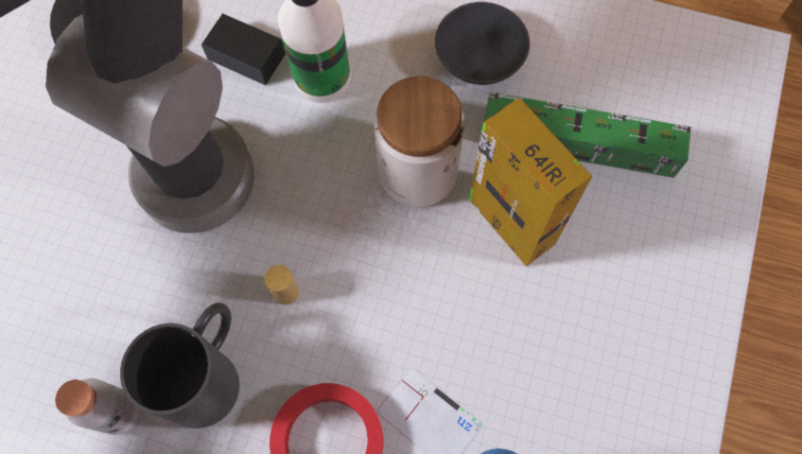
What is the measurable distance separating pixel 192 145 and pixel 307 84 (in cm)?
19.1

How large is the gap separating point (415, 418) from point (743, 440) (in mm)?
928

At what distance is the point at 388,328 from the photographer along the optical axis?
779mm

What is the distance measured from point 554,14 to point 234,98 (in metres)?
0.377

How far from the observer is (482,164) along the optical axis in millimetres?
722

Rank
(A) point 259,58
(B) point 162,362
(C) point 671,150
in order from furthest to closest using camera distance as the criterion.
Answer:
(A) point 259,58
(C) point 671,150
(B) point 162,362

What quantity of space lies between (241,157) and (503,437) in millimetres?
381

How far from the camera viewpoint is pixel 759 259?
1.535m

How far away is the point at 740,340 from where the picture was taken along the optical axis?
148.1 cm

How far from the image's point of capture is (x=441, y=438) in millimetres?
742

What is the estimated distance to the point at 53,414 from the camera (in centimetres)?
75.4

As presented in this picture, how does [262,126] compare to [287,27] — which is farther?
[262,126]

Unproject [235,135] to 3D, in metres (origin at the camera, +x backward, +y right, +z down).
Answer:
(-0.814, -0.172, -0.095)

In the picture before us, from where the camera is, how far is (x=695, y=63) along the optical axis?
87.7 cm

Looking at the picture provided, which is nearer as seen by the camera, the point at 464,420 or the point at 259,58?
the point at 464,420

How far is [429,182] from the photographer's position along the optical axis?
758mm

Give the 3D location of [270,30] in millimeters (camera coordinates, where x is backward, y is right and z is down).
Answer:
(-898, -149, -225)

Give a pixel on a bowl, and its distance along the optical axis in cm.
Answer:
(482, 43), 88.5 cm
